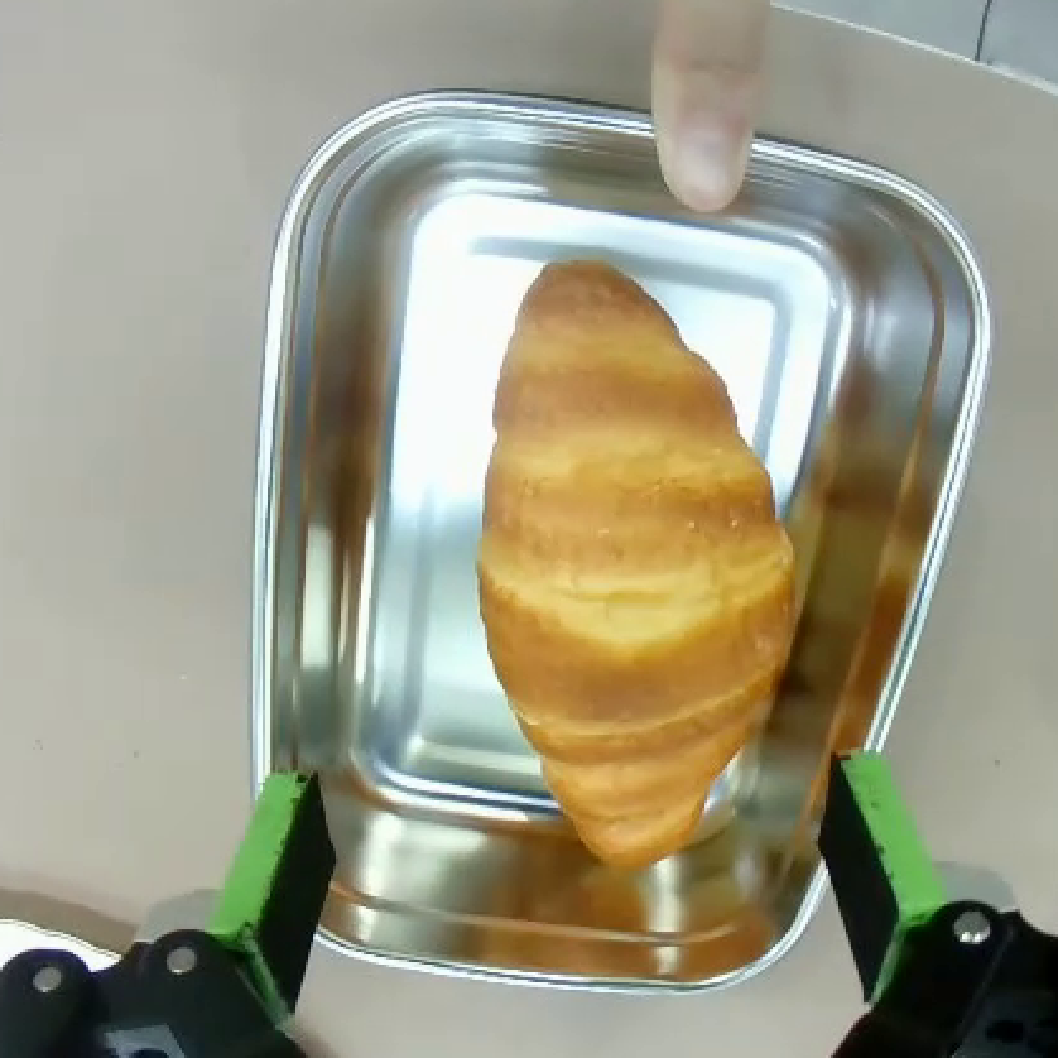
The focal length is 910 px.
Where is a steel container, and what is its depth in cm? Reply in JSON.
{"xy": [326, 518], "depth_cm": 19.8}
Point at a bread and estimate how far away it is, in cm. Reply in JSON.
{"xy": [627, 554], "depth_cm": 16.0}
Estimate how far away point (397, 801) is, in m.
0.240
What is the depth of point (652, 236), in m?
0.194
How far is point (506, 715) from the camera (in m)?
0.239
